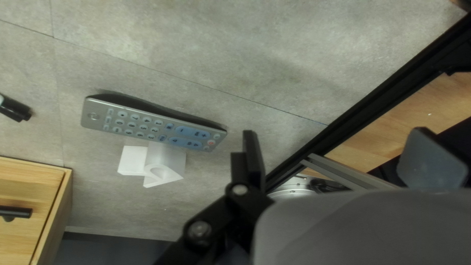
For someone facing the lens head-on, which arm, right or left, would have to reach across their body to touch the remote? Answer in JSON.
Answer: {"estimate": "left"}
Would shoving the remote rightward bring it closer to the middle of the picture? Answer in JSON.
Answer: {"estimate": "yes"}
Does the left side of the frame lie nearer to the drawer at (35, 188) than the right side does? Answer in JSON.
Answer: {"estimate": "yes"}
